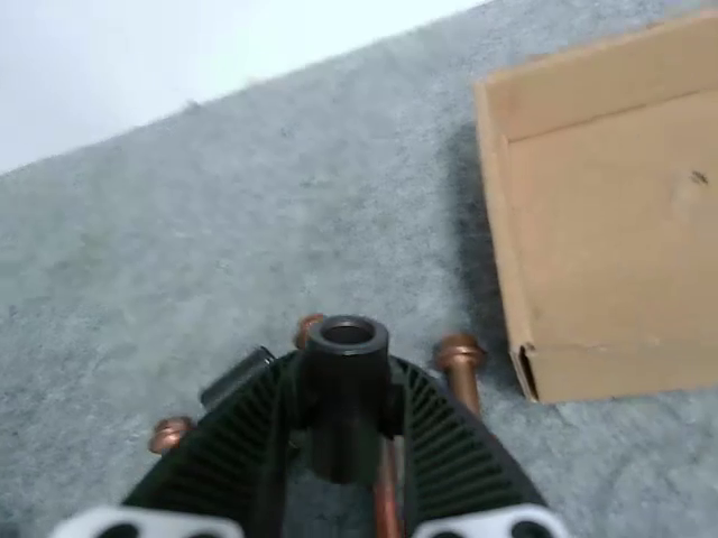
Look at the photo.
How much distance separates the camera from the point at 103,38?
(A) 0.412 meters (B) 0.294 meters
(A) 0.412 meters
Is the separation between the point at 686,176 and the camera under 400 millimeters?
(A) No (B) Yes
(B) Yes
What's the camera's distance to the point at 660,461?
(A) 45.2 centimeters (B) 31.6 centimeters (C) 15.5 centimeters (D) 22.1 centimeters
(C) 15.5 centimeters
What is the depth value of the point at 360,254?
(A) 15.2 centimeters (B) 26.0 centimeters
(B) 26.0 centimeters
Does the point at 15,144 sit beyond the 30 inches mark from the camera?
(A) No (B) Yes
(A) No
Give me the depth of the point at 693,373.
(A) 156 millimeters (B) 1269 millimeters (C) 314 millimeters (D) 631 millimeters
(A) 156 millimeters
